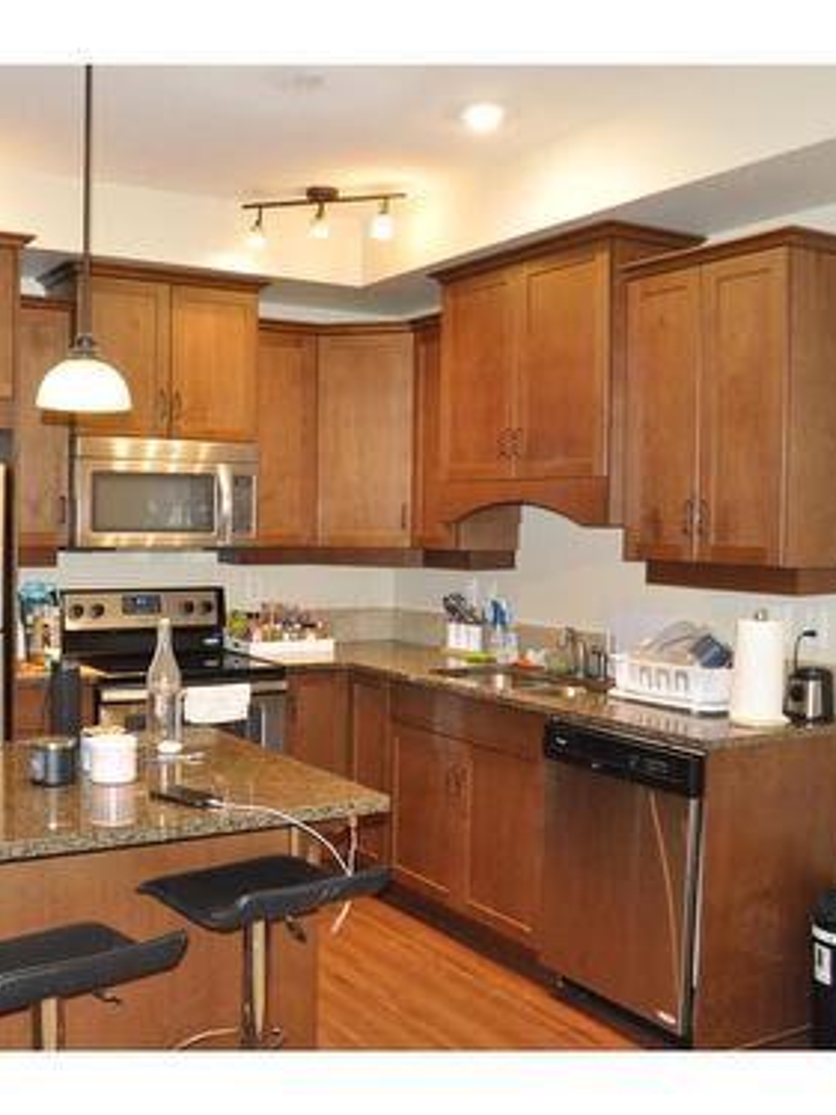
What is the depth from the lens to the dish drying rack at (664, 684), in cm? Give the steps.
Edge pixels: (612, 677), (730, 693)
Real size across the view ≈ 36.9 cm
Apparent size = √((730 - 612)² + (693 - 677)²) = 119 px
Focal length ≈ 1180 px
Distance from the camera = focal length · real size / apparent size = 1180 · 36.9 / 119 = 365.9 cm
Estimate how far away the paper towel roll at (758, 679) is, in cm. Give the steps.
Edge pixels: (759, 616), (757, 728)
Real size across the view ≈ 32.4 cm
Apparent size = √((759 - 757)² + (728 - 616)²) = 112 px
Distance from the camera = focal length · real size / apparent size = 1180 · 32.4 / 112 = 341.4 cm
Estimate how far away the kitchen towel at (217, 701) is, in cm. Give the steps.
Edge pixels: (182, 706), (250, 702)
Real size across the view ≈ 17.7 cm
Apparent size = √((250 - 182)² + (706 - 702)²) = 68 px
Distance from the camera = focal length · real size / apparent size = 1180 · 17.7 / 68 = 307.1 cm
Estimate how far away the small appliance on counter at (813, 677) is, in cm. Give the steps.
Edge pixels: (809, 627), (808, 724)
Real size across the view ≈ 28.9 cm
Apparent size = √((809 - 808)² + (724 - 627)²) = 97 px
Distance from the camera = focal length · real size / apparent size = 1180 · 28.9 / 97 = 351.6 cm
